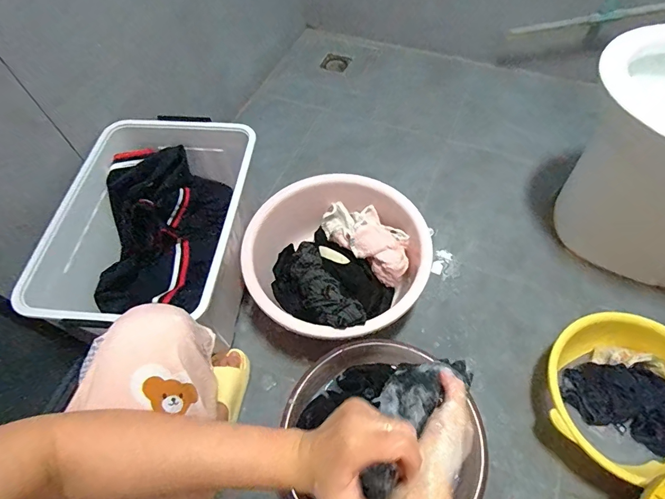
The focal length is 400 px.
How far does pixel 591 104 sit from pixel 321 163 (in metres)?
0.780

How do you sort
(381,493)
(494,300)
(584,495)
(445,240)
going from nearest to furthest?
(381,493) → (584,495) → (494,300) → (445,240)

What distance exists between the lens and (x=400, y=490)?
1.071ft

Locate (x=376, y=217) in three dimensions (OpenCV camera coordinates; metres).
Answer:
(0.102, -0.074, 0.924)

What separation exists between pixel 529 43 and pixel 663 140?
80.9cm

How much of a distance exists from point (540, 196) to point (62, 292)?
1.113 m

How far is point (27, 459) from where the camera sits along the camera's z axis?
0.305 m

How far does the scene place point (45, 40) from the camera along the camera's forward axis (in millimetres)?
838

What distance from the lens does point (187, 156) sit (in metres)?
0.871

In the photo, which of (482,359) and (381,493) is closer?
(381,493)

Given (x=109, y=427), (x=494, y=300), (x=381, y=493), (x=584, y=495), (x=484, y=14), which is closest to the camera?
(x=381, y=493)

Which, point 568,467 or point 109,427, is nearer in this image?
point 109,427

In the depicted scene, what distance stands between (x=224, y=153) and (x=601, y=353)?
88.0cm

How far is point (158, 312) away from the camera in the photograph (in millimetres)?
433

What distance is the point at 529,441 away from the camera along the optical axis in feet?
2.493

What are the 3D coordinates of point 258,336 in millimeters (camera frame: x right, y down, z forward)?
(-163, 193, 883)

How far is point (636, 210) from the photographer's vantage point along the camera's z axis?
786 millimetres

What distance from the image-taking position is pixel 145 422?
1.153 ft

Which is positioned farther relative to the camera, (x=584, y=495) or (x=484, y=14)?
(x=484, y=14)

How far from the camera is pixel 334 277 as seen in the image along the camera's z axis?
0.828 m

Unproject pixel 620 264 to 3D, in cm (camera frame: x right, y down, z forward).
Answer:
(63.7, 3.2, 87.3)

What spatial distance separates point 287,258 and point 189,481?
609 mm

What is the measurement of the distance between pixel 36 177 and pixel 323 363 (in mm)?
629
